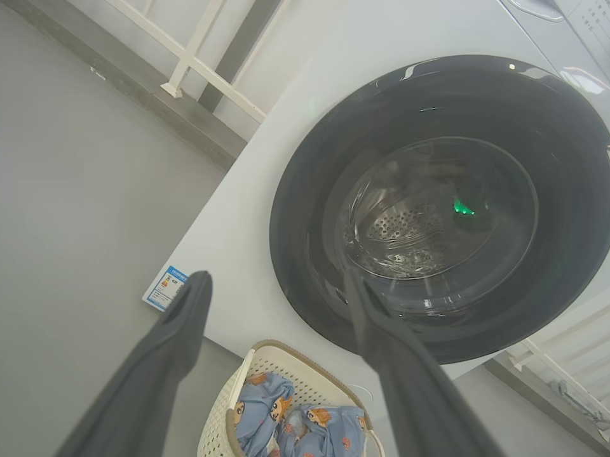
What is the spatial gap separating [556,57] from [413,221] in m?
0.28

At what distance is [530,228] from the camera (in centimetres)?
48.3

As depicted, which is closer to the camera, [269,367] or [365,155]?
[365,155]

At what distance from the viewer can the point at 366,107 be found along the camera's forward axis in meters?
0.39

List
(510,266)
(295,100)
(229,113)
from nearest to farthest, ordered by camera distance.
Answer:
(295,100)
(510,266)
(229,113)

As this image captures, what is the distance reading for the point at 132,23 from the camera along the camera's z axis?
1.21 m

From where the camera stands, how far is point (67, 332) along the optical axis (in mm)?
479

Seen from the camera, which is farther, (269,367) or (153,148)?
(153,148)

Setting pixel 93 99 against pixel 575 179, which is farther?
pixel 93 99

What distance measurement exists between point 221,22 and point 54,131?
0.71 metres

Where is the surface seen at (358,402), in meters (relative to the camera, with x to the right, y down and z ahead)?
(0.109, 0.353, 0.618)

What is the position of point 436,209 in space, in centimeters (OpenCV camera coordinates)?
(21.4, -2.9, 52.5)

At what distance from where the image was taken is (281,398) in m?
0.54

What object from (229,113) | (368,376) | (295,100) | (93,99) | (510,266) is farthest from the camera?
(229,113)

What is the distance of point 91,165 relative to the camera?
31.76 inches

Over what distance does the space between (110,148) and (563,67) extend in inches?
40.84

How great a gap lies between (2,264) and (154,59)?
1.10m

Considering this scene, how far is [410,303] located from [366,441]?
27.5 centimetres

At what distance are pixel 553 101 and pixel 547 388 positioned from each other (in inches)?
83.02

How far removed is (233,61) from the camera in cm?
120.8

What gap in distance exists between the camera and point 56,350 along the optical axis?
1.471 ft

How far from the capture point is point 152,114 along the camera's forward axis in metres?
1.23

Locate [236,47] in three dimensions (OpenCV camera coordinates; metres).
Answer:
(-0.257, -0.678, 1.184)
